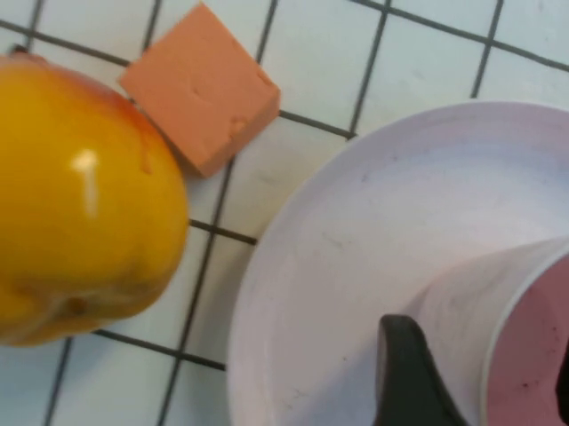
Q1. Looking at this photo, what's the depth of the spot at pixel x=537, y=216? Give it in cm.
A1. approximately 20.0 cm

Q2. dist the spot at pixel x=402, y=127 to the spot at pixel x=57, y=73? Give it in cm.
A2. approximately 10.9 cm

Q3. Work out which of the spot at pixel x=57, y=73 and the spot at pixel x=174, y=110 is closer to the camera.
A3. the spot at pixel x=57, y=73

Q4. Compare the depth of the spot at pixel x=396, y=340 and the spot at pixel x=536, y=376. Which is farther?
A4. the spot at pixel x=536, y=376

